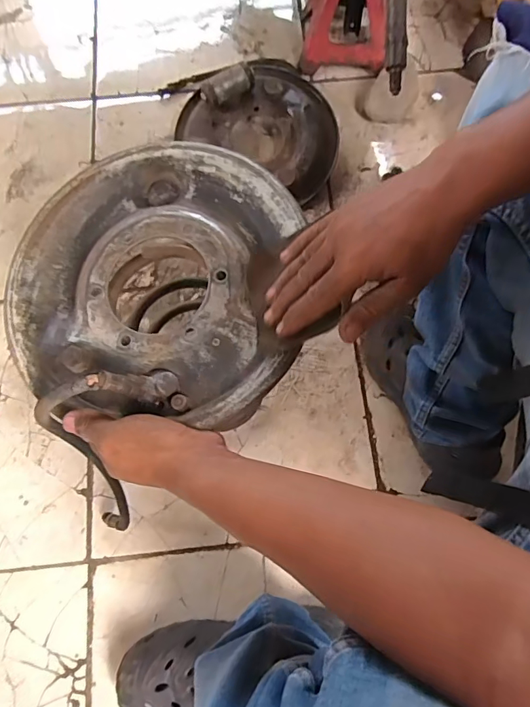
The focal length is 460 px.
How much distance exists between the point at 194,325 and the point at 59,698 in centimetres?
51.8

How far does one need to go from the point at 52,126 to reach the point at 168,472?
80.4cm

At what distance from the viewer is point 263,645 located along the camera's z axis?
0.385 metres

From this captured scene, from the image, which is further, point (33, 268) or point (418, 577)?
point (33, 268)

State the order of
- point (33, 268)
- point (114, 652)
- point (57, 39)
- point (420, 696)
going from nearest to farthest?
point (420, 696), point (33, 268), point (114, 652), point (57, 39)

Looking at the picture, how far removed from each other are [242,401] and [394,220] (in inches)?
6.72

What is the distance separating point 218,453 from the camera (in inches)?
13.27

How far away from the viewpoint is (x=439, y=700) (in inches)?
8.05

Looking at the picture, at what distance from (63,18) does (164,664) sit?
1123 millimetres

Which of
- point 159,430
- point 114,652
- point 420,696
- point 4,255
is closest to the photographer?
point 420,696

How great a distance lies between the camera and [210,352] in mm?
389

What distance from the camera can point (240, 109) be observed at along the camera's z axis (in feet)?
2.737

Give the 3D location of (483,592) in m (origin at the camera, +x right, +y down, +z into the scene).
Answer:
(0.108, 0.119, 0.218)

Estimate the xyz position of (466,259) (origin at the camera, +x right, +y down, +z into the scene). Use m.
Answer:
(0.191, -0.087, 0.440)

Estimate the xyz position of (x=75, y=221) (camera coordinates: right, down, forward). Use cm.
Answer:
(-17.6, -12.1, 45.0)

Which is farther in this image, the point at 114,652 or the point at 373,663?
the point at 114,652

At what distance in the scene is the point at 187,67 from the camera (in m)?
0.923

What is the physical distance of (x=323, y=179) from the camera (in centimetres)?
81.3

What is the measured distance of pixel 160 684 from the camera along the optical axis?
510 millimetres

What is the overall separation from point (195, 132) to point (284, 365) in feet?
2.033

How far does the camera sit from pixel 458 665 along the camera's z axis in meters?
0.201

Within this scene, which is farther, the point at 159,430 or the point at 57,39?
the point at 57,39

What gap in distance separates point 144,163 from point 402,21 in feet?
1.343
